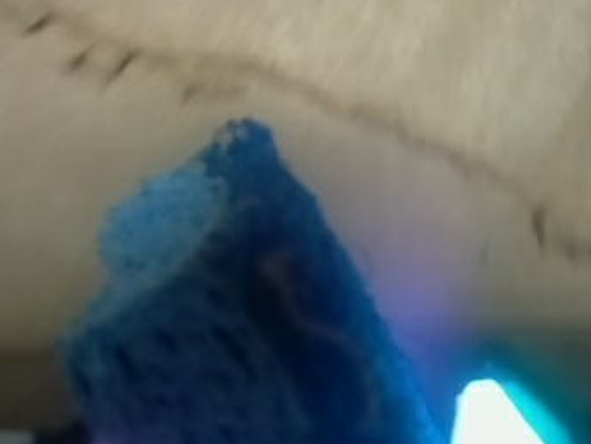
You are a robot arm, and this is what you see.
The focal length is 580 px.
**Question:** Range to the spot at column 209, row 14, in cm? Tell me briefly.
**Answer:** Its depth is about 6.3 cm.

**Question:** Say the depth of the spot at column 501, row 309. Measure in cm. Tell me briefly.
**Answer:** Roughly 6.8 cm.

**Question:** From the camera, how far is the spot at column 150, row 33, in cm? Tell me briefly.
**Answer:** Maybe 6.3 cm.

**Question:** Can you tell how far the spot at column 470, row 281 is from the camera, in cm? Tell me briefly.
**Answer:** It's roughly 6.7 cm from the lens.

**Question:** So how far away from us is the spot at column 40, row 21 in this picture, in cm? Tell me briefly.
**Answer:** It's about 6.3 cm away.

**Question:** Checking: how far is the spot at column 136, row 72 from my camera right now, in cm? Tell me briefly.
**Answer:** Estimated at 6.4 cm.

